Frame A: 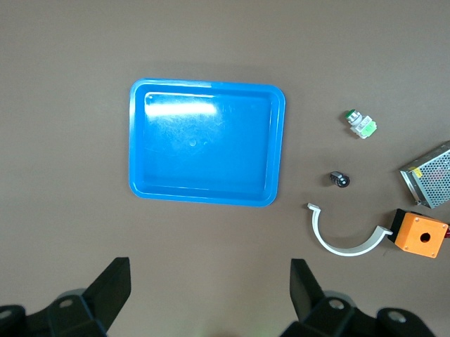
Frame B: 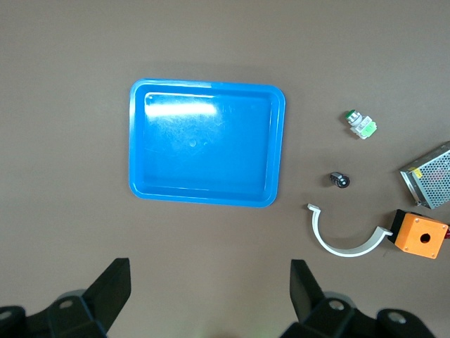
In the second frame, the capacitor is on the right.
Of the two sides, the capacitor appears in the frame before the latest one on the right.
